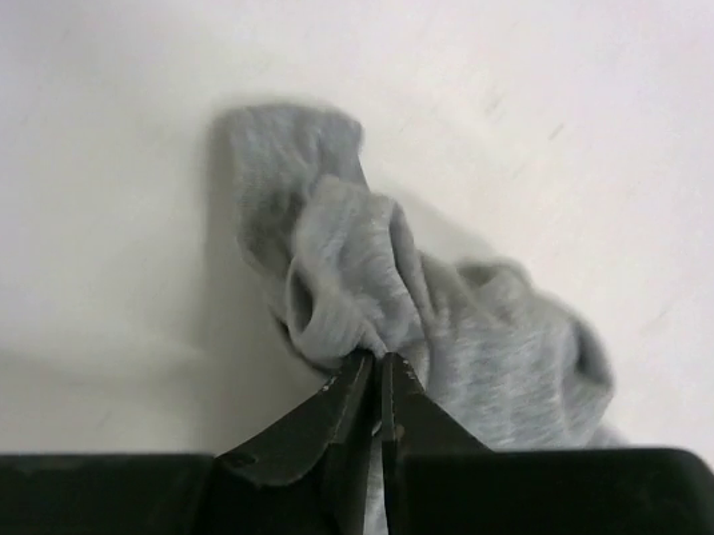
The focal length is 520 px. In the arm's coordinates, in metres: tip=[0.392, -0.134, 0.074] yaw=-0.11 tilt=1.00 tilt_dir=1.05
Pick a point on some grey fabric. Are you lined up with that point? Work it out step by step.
Grey fabric: pixel (365, 279)
Spot straight below the gripper: (301, 350)
Offset right in the image ≈ 0.001 m
Offset up in the image ≈ 0.025 m
Image right, in the arm's axes = (cos(yaw), sin(yaw)) = (cos(-0.11), sin(-0.11)) = (0.994, -0.110)
Image up, in the arm's axes = (-sin(yaw), cos(yaw)) = (0.110, 0.994)
Move = offset right * image right + offset up * image up = 0.001 * (0.994, -0.110) + 0.025 * (0.110, 0.994) = (0.004, 0.025) m
Goal = tip + move = (0.392, -0.134) + (0.004, 0.025) = (0.396, -0.109) m
Distance to move = sqrt(0.004^2 + 0.025^2) = 0.025 m
Lined up (within 0.02 m)? 0.025 >= 0.02, so no
